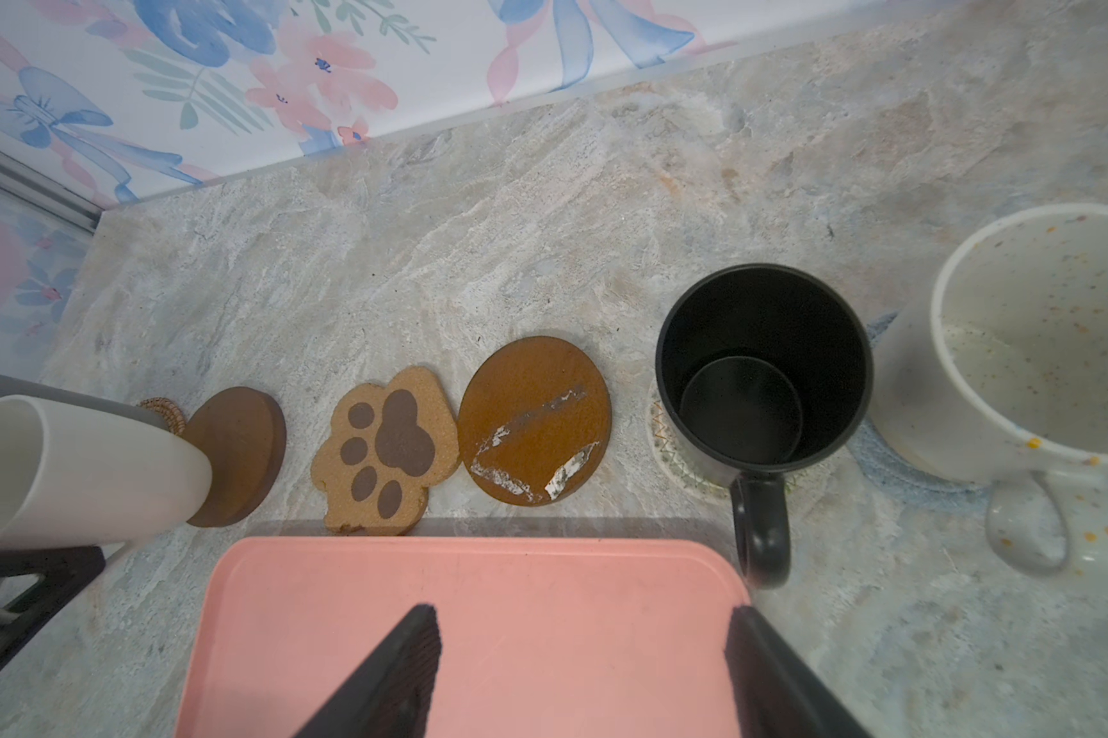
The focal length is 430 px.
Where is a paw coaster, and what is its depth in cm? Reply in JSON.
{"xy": [386, 454], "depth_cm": 33.2}
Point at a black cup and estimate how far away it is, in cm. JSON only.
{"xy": [762, 363], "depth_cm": 26.4}
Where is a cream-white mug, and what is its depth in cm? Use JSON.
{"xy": [1052, 363], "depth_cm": 21.2}
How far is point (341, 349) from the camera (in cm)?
38.3
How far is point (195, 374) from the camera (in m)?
0.42
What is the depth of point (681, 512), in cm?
26.7
